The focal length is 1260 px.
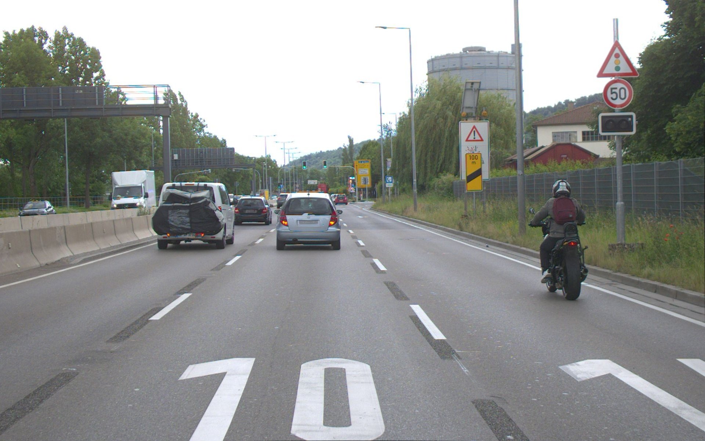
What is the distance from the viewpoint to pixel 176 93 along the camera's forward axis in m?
62.5

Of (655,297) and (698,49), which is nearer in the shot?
(655,297)

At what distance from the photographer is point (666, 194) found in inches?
1320

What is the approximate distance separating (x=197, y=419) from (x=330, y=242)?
25.1 metres

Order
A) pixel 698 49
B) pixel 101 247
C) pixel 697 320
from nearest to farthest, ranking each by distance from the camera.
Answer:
1. pixel 697 320
2. pixel 101 247
3. pixel 698 49

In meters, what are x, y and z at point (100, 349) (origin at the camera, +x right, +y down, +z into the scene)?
(-2.42, 1.28, 12.16)

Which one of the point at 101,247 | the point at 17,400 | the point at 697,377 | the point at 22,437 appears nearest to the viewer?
the point at 22,437

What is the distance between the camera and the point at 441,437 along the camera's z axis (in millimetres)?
7873

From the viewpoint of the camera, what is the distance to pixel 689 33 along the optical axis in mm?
46064

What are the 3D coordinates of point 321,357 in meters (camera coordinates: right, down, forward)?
(-0.26, 1.30, 11.62)

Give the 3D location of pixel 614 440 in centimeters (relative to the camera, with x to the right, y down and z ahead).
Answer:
(164, 138, 780)

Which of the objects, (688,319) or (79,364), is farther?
(688,319)

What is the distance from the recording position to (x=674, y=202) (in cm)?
3270

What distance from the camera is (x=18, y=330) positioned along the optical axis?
1390 cm

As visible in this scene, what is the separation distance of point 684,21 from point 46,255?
90.8 ft

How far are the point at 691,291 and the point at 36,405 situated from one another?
1123 centimetres

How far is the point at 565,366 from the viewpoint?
1098 centimetres

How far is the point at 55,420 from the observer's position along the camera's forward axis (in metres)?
8.44

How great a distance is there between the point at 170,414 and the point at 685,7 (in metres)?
36.0

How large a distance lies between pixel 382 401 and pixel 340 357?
2.50m

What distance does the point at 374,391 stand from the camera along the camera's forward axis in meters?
9.76

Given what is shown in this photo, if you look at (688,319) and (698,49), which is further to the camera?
(698,49)

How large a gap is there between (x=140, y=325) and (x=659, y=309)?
682cm
